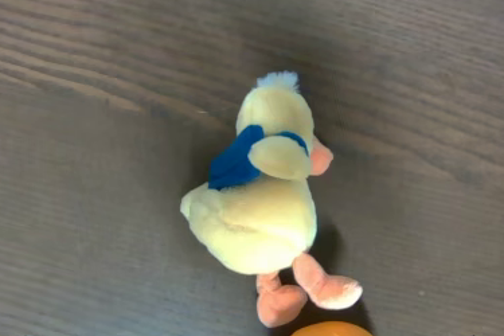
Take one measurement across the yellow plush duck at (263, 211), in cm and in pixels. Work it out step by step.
Real size: about 13.1 cm
Opposite edges: (238, 114), (292, 319)
Apparent size = sqrt((292 - 238)^2 + (319 - 114)^2) = 212 px
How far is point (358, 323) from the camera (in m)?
0.286
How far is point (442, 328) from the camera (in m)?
0.289
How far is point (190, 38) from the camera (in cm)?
31.3
